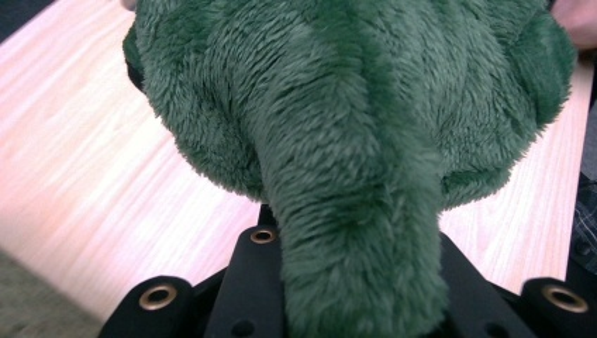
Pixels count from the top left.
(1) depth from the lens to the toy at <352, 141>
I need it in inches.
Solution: 2.3in
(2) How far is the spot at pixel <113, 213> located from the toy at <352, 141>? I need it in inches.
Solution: 10.6in
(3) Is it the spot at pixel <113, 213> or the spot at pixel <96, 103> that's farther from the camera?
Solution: The spot at pixel <96, 103>
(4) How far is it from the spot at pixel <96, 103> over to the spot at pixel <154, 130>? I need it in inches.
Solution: 2.8in
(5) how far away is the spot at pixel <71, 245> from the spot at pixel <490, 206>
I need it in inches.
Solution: 14.4in
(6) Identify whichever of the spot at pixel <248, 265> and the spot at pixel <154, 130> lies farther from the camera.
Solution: The spot at pixel <154, 130>
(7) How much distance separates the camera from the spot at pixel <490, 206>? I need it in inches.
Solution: 10.9in
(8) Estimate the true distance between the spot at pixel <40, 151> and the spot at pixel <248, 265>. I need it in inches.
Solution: 12.4in
